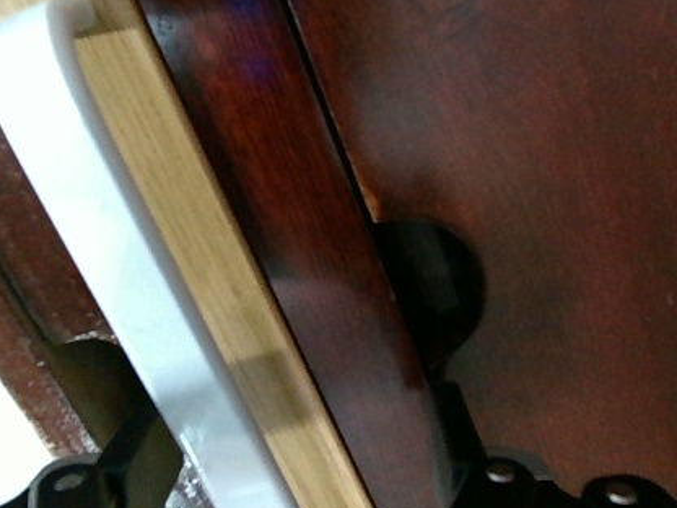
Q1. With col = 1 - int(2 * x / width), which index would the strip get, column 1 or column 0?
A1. column 1

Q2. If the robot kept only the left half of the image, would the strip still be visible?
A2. yes

